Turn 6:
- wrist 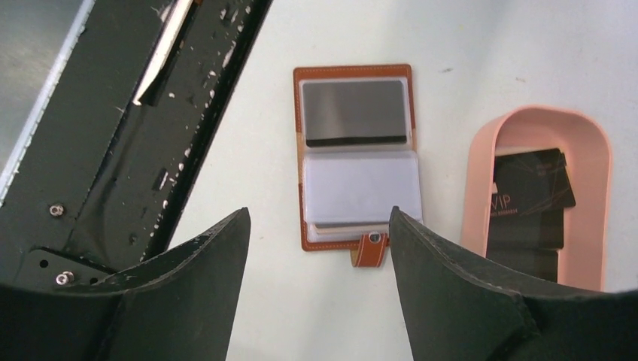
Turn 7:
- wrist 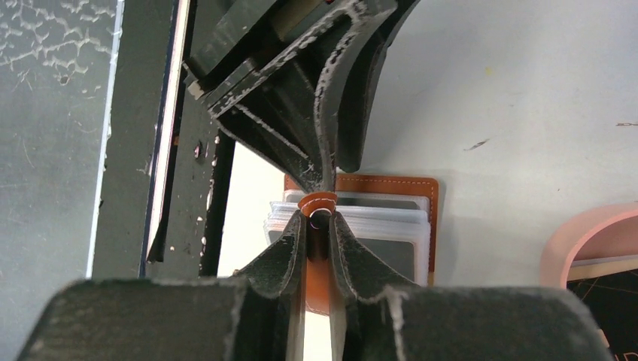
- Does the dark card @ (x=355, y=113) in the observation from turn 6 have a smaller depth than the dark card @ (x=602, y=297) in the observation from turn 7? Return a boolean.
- false
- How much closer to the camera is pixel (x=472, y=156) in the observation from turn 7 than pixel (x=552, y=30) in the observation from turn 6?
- 113 millimeters
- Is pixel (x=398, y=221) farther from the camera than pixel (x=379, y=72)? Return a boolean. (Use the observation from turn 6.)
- false
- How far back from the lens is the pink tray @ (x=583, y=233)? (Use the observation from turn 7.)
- 138 millimeters
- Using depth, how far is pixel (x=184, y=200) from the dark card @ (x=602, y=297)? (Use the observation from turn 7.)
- 275 millimeters
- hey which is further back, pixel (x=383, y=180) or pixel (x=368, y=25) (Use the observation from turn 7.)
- pixel (x=383, y=180)
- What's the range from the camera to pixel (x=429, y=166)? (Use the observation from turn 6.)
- 287 millimeters
